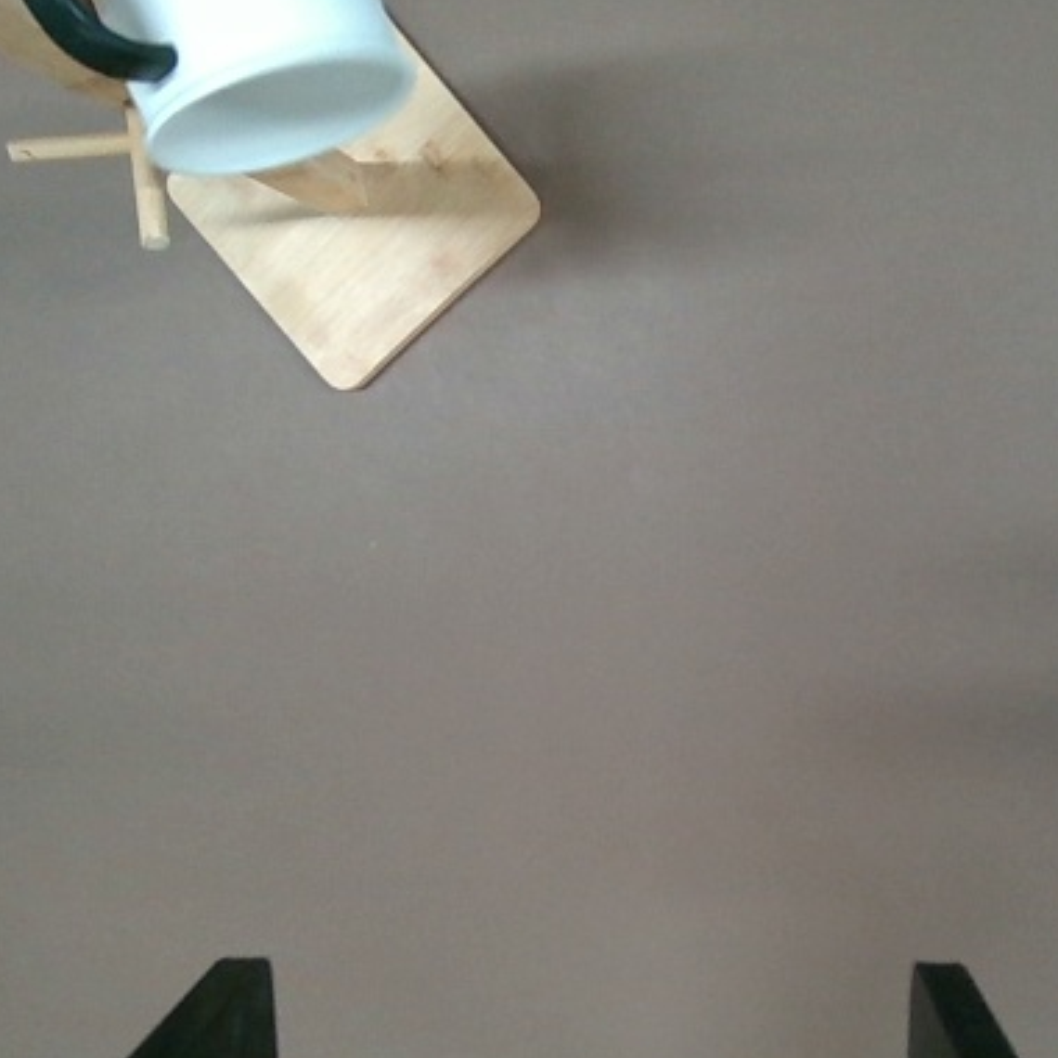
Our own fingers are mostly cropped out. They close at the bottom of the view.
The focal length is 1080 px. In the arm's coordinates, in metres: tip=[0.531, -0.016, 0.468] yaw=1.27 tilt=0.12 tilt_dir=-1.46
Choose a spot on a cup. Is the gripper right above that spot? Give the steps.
Cup: pixel (251, 45)
Where the gripper would land: (731, 610)
Error right in the image ~ -0.128 m
Error up in the image ~ 0.210 m
Image right, in the arm's axes = (cos(yaw), sin(yaw)) = (cos(1.27), sin(1.27)) = (0.296, 0.955)
Image up, in the arm's axes = (-sin(yaw), cos(yaw)) = (-0.955, 0.296)
Move = error right * image right + error up * image up = -0.128 * (0.296, 0.955) + 0.210 * (-0.955, 0.296) = (-0.238, -0.060) m
Target = tip + move = (0.531, -0.016) + (-0.238, -0.060) = (0.293, -0.076) m
Length of the move = sqrt((-0.238)**2 + (-0.060)**2) = 0.245 m
Lined up (within 0.02 m)? 0.245 >= 0.02, so no
